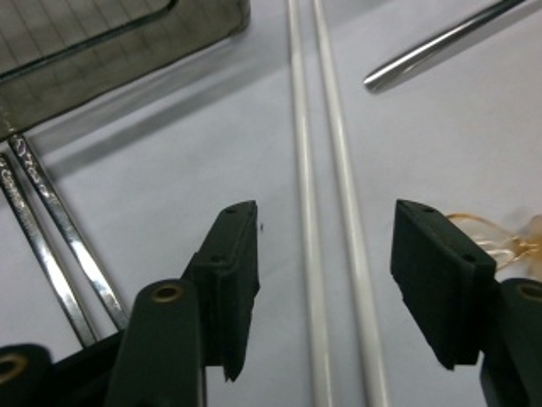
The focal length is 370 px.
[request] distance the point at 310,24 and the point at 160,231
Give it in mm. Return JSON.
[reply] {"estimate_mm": 121}
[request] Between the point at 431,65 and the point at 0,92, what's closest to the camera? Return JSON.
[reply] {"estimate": "point at 0,92"}
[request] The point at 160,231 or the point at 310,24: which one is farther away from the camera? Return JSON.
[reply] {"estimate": "point at 310,24"}
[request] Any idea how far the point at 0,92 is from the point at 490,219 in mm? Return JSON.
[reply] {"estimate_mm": 198}
